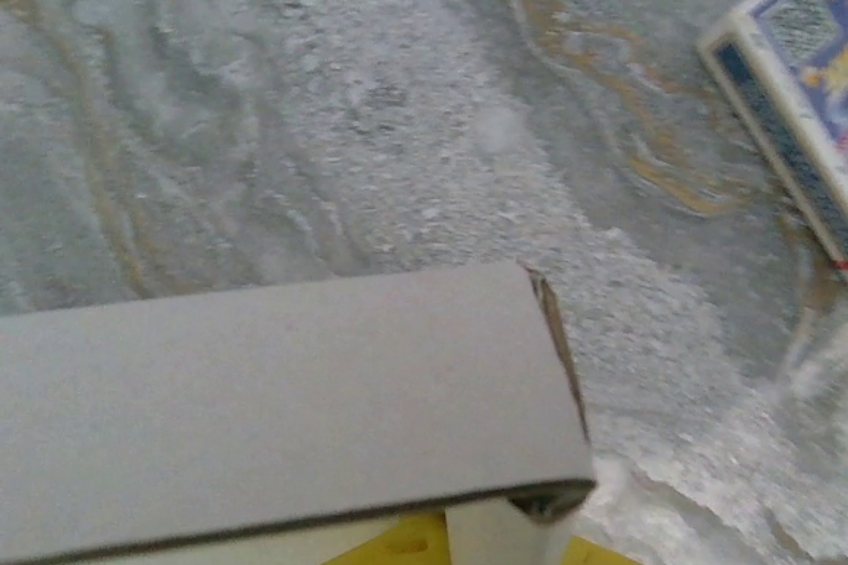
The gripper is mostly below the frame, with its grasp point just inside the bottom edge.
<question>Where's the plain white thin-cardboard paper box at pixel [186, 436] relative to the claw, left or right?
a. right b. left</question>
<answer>b. left</answer>
